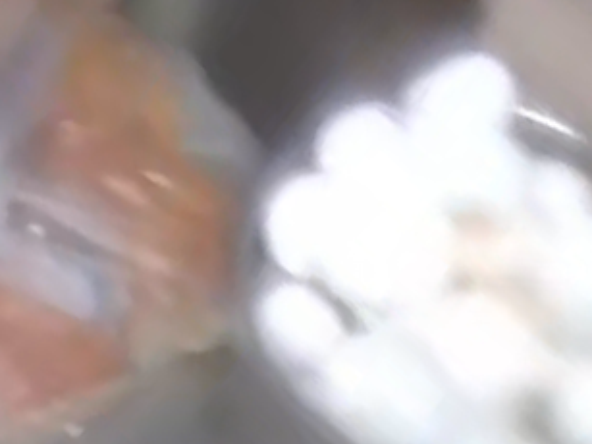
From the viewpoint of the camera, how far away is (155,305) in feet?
1.939

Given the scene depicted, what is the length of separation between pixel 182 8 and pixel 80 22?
22.6 cm

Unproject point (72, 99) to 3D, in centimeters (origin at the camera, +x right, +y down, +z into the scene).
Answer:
(-10.4, -5.7, 61.1)

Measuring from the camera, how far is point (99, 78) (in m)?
0.641

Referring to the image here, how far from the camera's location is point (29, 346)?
1.877 ft

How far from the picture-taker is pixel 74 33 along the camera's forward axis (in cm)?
65.9

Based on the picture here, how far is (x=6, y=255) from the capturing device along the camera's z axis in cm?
57.4

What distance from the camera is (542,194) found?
53.1 cm

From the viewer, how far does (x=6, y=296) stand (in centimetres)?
57.1

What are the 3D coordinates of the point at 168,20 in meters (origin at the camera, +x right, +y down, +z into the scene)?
(-0.085, -0.134, 0.883)

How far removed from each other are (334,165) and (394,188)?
2.6 cm

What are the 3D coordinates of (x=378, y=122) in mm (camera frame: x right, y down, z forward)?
(33, -40, 542)

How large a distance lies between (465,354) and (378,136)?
0.306 feet

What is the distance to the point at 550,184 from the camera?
0.531 meters

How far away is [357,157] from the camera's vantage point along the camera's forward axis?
1.773ft

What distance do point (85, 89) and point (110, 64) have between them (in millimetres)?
39
